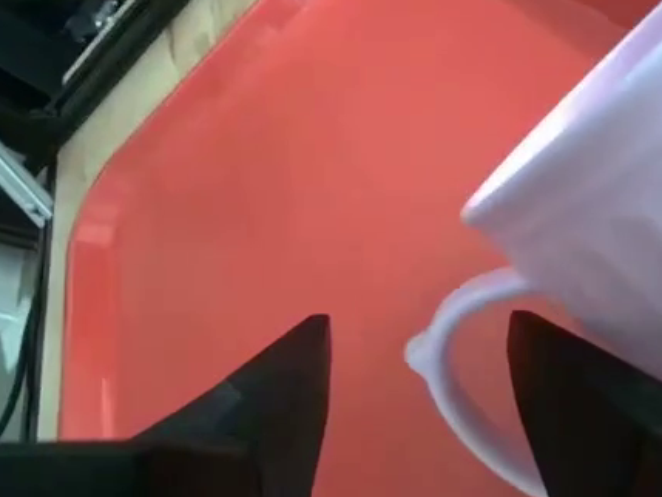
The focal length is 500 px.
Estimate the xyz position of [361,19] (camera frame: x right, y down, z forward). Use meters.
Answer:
(0.019, -0.136, 0.295)

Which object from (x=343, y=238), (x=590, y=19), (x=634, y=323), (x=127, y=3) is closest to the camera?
(x=634, y=323)

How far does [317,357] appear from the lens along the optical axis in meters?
0.087

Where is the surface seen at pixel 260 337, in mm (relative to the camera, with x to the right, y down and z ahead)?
(-34, 43, 244)

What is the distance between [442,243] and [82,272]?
27.2 cm

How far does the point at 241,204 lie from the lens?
300mm

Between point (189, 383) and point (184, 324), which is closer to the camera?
point (189, 383)

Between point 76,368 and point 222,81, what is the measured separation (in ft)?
0.695

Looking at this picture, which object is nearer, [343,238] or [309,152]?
[343,238]

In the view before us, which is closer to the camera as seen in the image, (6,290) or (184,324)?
(184,324)

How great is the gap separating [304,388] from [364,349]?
0.124 metres

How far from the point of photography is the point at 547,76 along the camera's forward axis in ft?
0.637

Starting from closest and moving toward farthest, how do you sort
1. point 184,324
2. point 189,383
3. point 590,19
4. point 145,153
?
1. point 590,19
2. point 189,383
3. point 184,324
4. point 145,153

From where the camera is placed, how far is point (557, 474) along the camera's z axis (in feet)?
0.261

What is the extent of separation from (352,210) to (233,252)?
83mm

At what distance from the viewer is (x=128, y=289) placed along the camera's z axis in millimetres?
346

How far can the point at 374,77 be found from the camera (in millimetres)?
266

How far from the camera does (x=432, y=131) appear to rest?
0.223 metres

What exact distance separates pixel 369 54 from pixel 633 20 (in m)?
0.138

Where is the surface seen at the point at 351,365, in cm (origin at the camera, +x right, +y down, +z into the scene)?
(0.8, 4.7, 20.2)

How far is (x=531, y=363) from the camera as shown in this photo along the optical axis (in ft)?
0.287

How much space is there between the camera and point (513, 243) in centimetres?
8.3

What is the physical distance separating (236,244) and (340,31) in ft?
0.471
